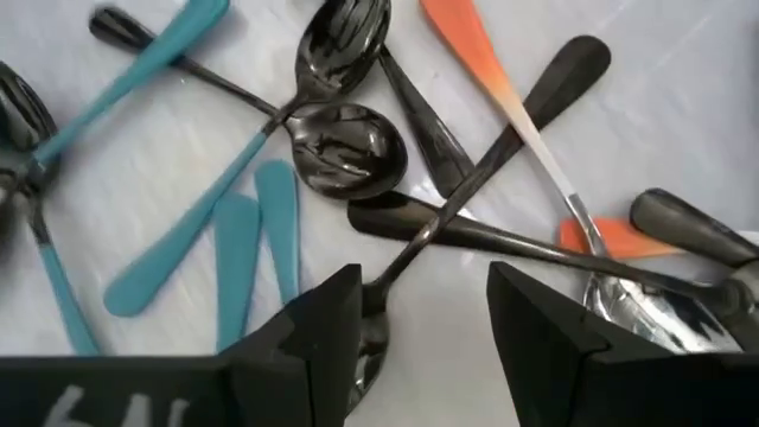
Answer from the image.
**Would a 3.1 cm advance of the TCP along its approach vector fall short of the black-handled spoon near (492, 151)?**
yes

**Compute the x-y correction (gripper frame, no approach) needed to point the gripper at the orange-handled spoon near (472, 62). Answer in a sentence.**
The in-plane displacement from the gripper axis to the orange-handled spoon near (472, 62) amounts to 2.8 cm to the right and 5.9 cm up.

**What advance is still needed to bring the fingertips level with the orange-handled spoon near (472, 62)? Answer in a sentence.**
Ignoring sideways offset, the orange-handled spoon near (472, 62) is ahead of the fingertips along the tool axis by 8.3 cm.

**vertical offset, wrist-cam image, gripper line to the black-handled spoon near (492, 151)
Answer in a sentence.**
In the gripper's own frame, the black-handled spoon near (492, 151)'s up/down displacement from the approach line is 2.5 cm up.

